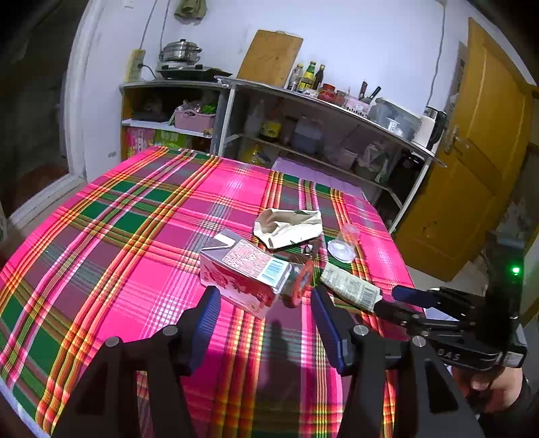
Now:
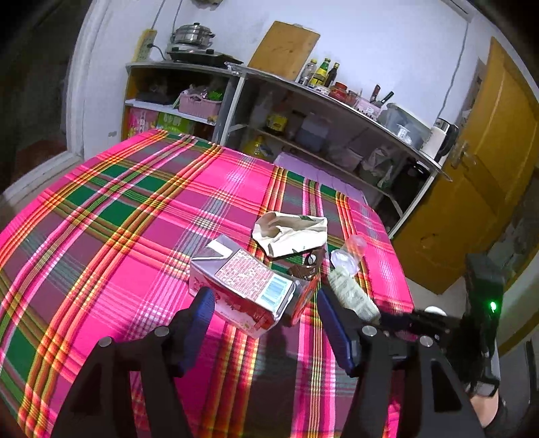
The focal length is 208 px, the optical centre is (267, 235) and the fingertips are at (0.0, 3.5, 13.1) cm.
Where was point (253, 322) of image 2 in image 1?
[258, 302]
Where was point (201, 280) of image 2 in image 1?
[211, 268]
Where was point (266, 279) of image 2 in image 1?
[265, 262]
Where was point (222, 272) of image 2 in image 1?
[227, 258]
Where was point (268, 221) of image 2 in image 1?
[266, 218]
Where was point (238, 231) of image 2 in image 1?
[240, 230]
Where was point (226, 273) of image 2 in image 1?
[231, 258]
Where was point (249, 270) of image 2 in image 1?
[250, 255]
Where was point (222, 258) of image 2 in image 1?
[227, 247]
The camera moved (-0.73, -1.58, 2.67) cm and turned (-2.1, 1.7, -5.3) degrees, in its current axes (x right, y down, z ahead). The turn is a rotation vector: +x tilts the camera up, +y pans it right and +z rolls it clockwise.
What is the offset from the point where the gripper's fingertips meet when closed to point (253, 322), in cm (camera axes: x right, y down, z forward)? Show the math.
Same point in image 1: (258, 302)
Lens distortion: too large to triangulate
Depth ≈ 14.2 cm
Right of the camera ≈ -1.0 cm
Down from the camera ≈ 6.4 cm
From the fingertips = (right, down, depth) − fingertips = (-1.0, 6.4, 14.2) − (0.0, 3.5, 13.1) = (-1.0, 2.9, 1.1) cm
Is that point where the fingertips would close? no
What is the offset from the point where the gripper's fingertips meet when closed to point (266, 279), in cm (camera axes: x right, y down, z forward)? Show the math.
Same point in image 1: (265, 262)
Lens distortion: small
Corrected for the turn = (265, 262) rotated by (2.1, -1.7, 5.3) degrees = (257, 254)
Parallax in y = 254 − 279 = -25 px
Pixels from centre = 254 − 235 = 19 px
Depth = (focal length × move down − pixels from centre × move ahead) / parallax = (208 × (-1.58) − 19 × 2.67) / (-25) = (-328.64 − 50.73) / (-25) = -379.37 / (-25) = 15.2 cm
Right of the camera = (x − centre x) × depth / focal length = (266 − 267) × 15.2 / 208 = -0.1 cm
Down from the camera = (y − centre y) × depth / focal length = (279 − 235) × 15.2 / 208 = 3.2 cm
From the fingertips = (right, down, depth) − fingertips = (-0.1, 3.2, 15.2) − (0.0, 3.5, 13.1) = (-0.1, -0.3, 2.1) cm
Is that point where the fingertips would close? no
